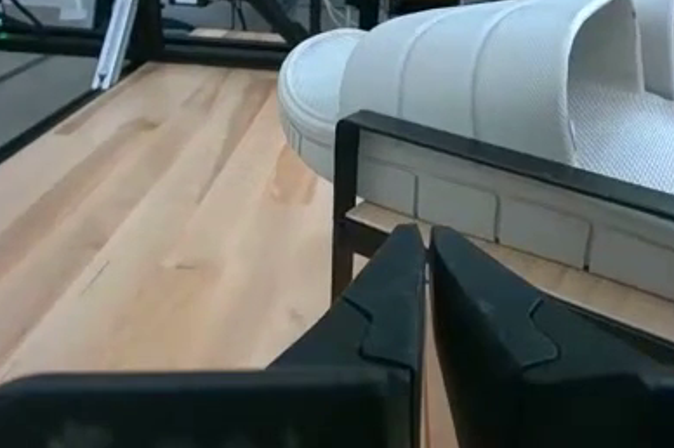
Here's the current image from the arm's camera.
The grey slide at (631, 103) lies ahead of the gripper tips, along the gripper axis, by 107 mm.
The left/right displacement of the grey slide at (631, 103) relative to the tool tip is 81 mm to the right.
